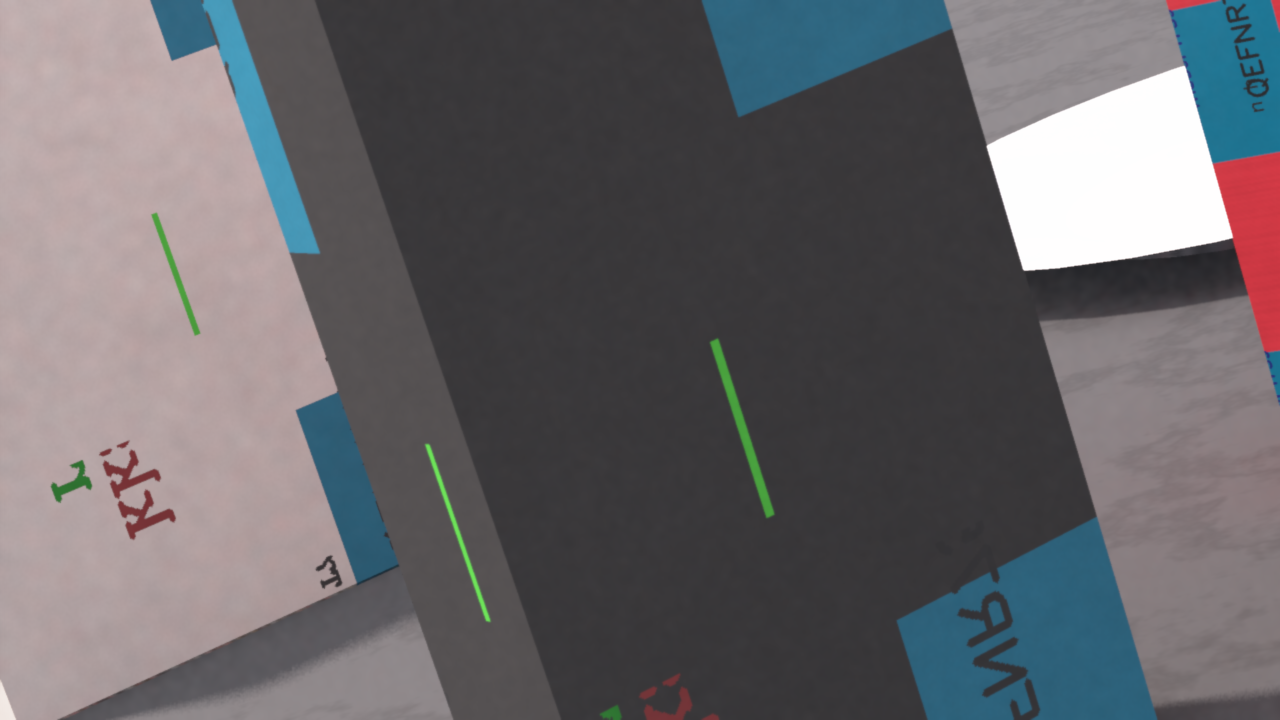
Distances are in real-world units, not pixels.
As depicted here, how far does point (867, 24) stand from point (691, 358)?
57 mm

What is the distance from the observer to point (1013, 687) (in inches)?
18.57

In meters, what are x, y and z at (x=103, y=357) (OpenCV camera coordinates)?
(-0.123, -0.001, 0.706)

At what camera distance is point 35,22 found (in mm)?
694

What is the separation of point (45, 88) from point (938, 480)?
0.305 meters

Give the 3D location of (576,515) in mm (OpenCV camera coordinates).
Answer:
(-9, 22, 434)

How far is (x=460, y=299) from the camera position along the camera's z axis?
424mm

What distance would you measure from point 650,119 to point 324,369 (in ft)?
1.005

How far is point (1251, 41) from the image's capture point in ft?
1.791

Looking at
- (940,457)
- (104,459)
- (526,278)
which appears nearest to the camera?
(526,278)

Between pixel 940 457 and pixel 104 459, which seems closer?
pixel 940 457

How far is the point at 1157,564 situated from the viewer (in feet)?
1.889

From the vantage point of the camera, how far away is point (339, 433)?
2.407ft

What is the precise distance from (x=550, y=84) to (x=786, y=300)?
0.049m

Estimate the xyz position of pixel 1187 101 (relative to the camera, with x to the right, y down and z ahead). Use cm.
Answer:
(16.5, -7.8, 93.0)

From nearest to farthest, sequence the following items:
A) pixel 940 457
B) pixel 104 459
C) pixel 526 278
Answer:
pixel 526 278 → pixel 940 457 → pixel 104 459

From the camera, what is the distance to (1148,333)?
0.733 m

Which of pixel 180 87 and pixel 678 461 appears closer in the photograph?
pixel 678 461

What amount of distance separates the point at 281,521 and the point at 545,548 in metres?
0.305

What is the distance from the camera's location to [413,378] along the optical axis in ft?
1.418

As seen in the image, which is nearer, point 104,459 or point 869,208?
point 869,208

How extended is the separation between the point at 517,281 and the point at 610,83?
0.103 feet

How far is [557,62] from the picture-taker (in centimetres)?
42.9
